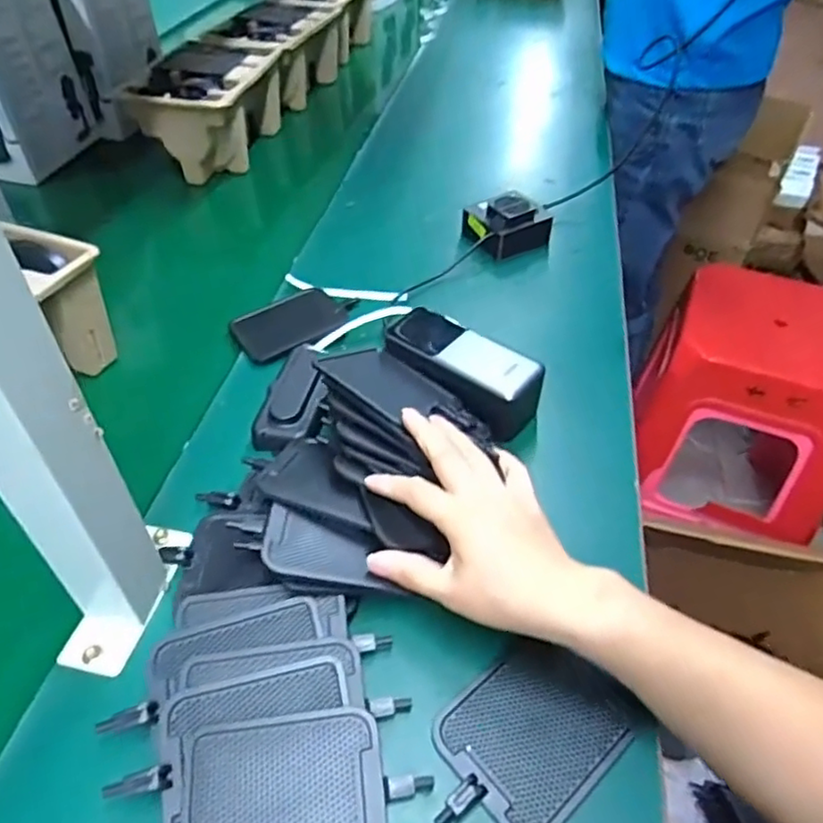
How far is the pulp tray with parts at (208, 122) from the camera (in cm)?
84.5
